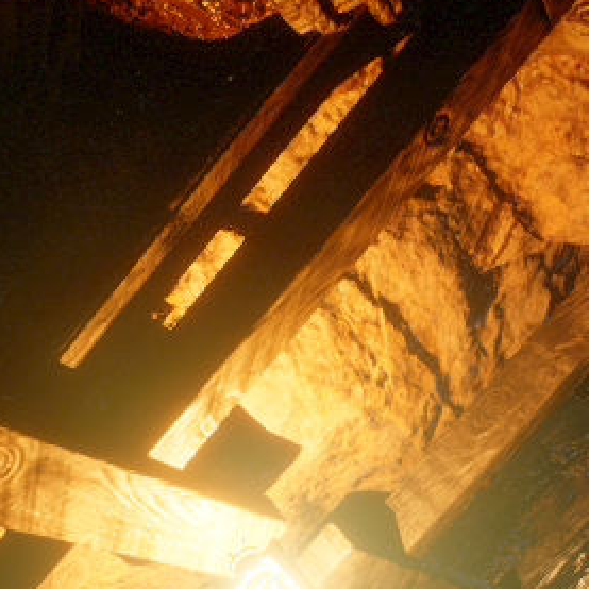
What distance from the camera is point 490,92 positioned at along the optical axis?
1.95 metres

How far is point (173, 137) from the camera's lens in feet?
6.73

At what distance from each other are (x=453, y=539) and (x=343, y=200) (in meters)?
3.22

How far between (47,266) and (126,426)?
0.52m

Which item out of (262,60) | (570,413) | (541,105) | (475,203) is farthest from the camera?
(570,413)

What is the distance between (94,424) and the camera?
2.08 meters

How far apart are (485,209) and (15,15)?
72.2 inches

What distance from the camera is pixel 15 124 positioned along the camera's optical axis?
182 cm

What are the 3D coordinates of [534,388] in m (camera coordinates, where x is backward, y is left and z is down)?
(-3.12, -1.12, 0.45)

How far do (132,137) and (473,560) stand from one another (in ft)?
13.1

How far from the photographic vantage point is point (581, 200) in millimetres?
2762

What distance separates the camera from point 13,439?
61.5 inches

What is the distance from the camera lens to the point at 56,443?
1645 millimetres

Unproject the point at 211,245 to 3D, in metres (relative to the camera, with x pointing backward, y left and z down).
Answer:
(-2.28, 0.27, -0.15)

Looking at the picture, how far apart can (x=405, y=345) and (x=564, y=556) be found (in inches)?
107

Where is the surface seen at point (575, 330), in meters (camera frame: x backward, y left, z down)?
(-3.14, -1.30, 0.19)

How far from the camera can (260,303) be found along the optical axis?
1910 mm

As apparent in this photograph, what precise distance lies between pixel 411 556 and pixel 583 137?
6.44ft

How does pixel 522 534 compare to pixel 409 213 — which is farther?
pixel 522 534

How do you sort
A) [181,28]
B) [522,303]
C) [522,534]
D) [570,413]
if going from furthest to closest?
1. [522,534]
2. [570,413]
3. [522,303]
4. [181,28]

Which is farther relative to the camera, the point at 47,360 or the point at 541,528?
the point at 541,528

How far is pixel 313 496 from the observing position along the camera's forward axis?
121 inches

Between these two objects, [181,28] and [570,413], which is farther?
[570,413]
